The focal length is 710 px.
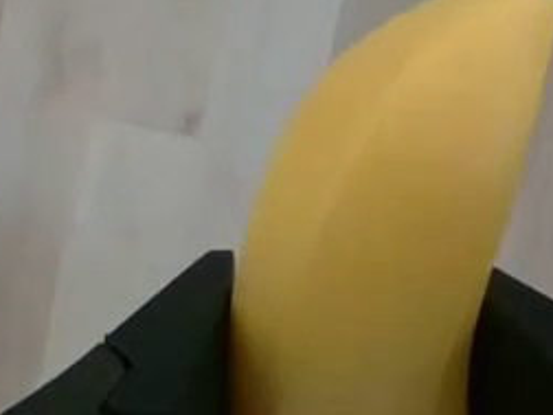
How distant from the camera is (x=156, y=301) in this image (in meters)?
0.09

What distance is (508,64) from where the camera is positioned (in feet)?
0.25

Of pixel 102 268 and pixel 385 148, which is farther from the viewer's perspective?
pixel 102 268

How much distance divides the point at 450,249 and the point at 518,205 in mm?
232

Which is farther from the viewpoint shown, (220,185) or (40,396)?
(220,185)

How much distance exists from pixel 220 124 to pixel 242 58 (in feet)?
0.09

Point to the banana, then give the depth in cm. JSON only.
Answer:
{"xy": [382, 238], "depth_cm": 7.4}

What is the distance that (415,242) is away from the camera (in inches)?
2.92

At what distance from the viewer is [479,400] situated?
0.09 meters

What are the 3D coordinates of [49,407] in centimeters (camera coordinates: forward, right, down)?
(6.3, -2.0, 1.7)

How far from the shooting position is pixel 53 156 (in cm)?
29.8

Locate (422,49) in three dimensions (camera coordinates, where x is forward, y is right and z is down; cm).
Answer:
(7.6, 1.6, -1.7)

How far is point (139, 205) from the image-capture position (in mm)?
299

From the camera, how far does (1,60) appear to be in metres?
0.29

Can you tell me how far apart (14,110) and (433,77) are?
257 mm

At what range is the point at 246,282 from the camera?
8.2 centimetres

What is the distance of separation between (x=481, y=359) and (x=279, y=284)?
0.03 m
